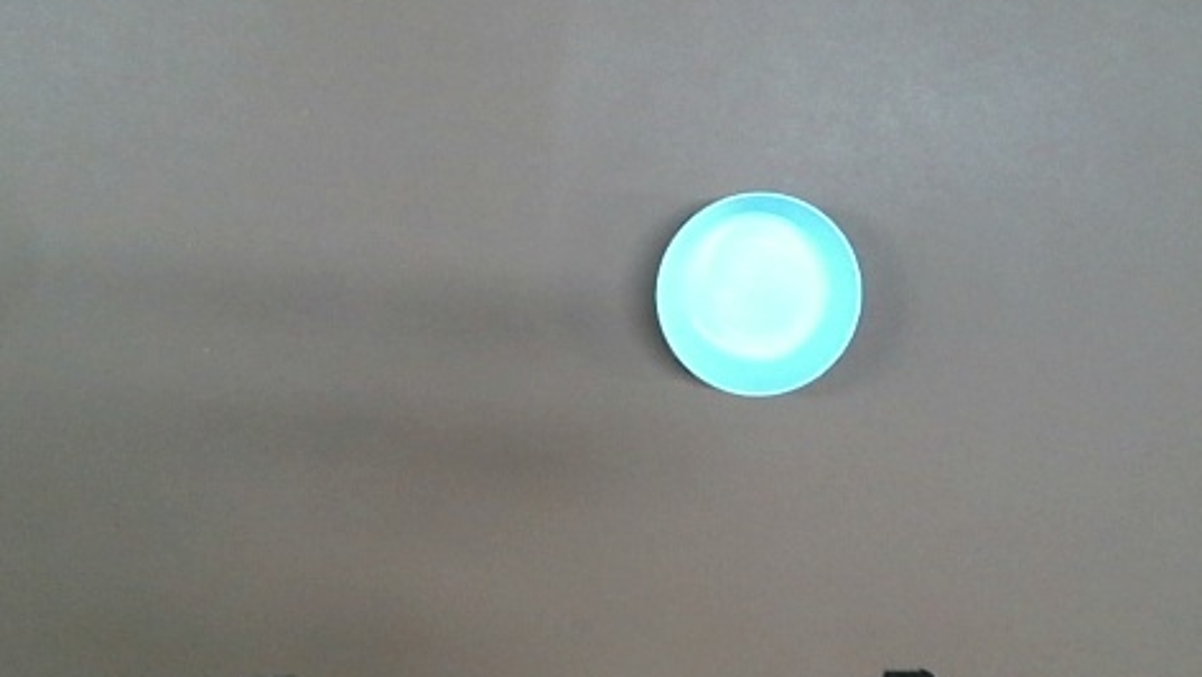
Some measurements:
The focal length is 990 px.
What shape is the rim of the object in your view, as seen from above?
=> Its rim is round, like a circle.
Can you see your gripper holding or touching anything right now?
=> No, I can't see my gripper holding or touching anything.
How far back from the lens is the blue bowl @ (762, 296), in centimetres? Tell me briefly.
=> Roughly 61.3 cm.
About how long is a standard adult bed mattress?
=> About 2 metres
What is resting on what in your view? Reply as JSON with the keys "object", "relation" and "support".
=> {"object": "light-blue dish", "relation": "on", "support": "plain grey-brown surface"}
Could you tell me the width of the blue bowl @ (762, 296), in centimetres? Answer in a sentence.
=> I'd say 12.3 cm.
